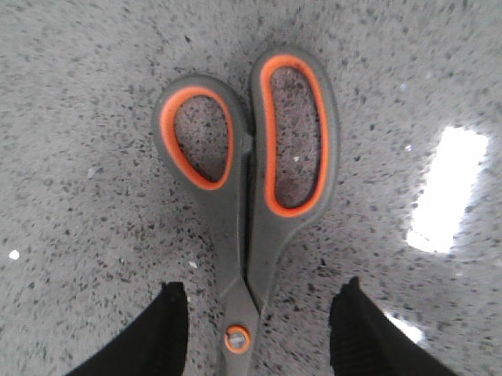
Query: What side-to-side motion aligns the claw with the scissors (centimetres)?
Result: left by 0.4
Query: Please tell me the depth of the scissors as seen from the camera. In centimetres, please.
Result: 17.6
